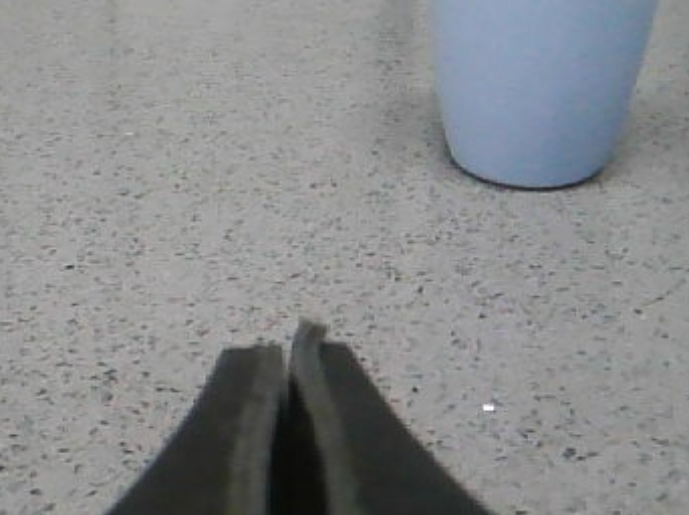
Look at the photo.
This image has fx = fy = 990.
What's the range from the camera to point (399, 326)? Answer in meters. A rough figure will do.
roughly 0.26m
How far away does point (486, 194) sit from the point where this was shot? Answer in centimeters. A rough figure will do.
roughly 33cm
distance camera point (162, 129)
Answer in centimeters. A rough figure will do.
roughly 38cm
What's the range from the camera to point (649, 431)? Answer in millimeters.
roughly 230mm
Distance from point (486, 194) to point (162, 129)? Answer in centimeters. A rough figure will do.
roughly 13cm
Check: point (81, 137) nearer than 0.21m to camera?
no
